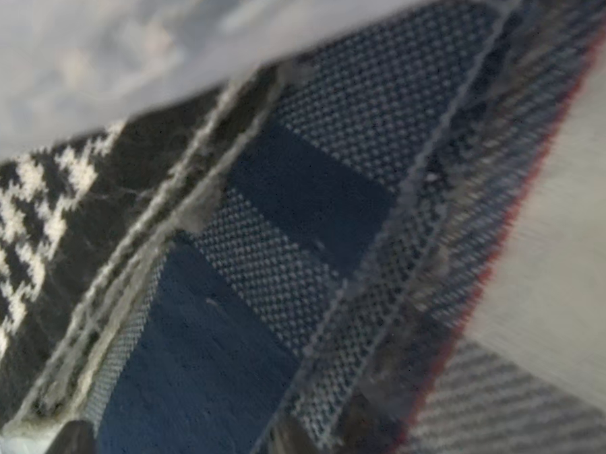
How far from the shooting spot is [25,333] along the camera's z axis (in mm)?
135

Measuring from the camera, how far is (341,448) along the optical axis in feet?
0.396

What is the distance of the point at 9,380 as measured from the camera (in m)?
0.139

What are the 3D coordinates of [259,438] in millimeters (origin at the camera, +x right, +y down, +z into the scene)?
(-13, 51, 124)

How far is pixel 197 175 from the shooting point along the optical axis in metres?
0.116

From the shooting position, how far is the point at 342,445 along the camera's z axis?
0.396 ft

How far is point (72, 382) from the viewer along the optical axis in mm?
142

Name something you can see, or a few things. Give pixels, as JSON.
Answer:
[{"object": "blue plaid scarf", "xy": [238, 335]}]

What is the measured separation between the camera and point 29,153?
13.6 cm

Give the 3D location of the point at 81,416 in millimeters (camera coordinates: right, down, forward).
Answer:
(-80, 65, 155)

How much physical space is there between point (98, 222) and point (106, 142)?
2.1 centimetres

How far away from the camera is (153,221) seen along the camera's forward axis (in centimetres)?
11.7

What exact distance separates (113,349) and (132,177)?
0.063 meters
